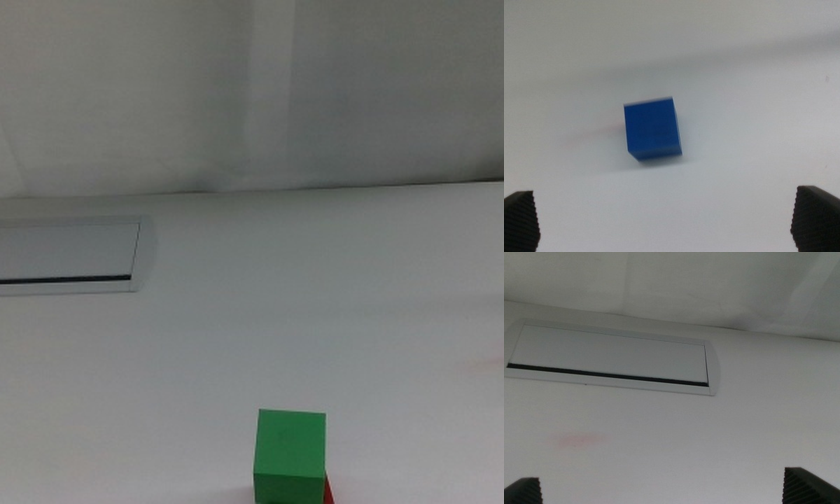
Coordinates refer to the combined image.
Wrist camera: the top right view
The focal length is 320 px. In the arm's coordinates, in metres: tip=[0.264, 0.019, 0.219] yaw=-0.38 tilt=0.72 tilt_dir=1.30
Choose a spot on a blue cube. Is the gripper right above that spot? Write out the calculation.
Blue cube: pixel (652, 129)
Going straight down, the gripper lands at: (684, 234)
Gap right in the picture ≈ -0.026 m
Gap up in the picture ≈ 0.094 m
Picture right, in the arm's axes = (cos(yaw), sin(yaw)) = (cos(-0.38), sin(-0.38)) = (0.929, -0.371)
Picture up, in the arm's axes = (-sin(yaw), cos(yaw)) = (0.371, 0.929)
Move = gap right × picture right + gap up × picture up = -0.026 × (0.929, -0.371) + 0.094 × (0.371, 0.929) = (0.011, 0.097) m
New position = tip + move = (0.264, 0.019) + (0.011, 0.097) = (0.275, 0.116) m
Distance to move = √(0.011² + 0.097²) = 0.098 m
Lined up (within 0.02 m)? 0.098 ≥ 0.02, so no
